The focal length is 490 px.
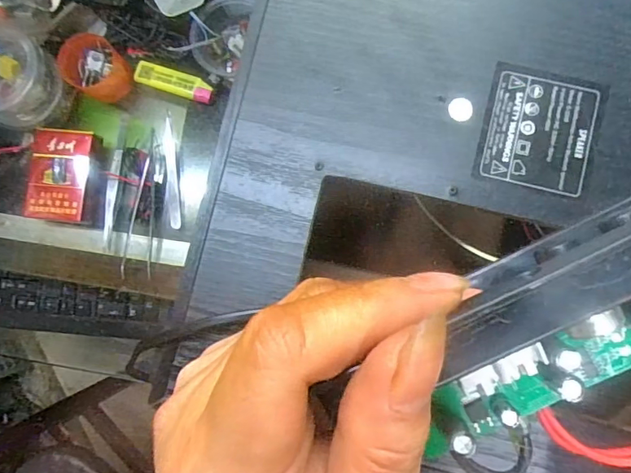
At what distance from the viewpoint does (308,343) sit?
109 millimetres

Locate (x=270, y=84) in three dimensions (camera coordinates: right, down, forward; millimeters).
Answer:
(-20, -68, 219)

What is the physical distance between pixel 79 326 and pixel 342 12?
0.556 metres

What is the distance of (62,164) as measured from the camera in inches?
18.47

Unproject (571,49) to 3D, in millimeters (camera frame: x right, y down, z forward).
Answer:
(113, -83, 214)

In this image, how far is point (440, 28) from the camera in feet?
0.714

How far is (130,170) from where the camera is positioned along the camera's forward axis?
48.8 cm

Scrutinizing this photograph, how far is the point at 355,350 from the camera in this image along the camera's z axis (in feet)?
0.373

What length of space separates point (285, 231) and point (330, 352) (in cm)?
11.0

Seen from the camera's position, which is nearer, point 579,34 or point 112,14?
point 579,34

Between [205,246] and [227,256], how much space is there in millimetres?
11

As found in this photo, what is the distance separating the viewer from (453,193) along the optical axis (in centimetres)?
21.2

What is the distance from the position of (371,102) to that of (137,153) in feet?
1.113

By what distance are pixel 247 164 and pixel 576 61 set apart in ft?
0.498

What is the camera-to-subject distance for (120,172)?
0.484m

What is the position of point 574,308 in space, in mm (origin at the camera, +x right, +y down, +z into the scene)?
(66, 18, 126)

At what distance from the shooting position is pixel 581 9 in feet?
0.709

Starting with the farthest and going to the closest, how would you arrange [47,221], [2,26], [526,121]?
[47,221], [2,26], [526,121]

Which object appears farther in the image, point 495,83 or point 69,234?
point 69,234

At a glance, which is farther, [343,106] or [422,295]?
[343,106]

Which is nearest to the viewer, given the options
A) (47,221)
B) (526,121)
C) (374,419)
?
(374,419)

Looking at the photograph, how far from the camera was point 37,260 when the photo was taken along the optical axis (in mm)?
523

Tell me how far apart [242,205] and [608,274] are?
144mm
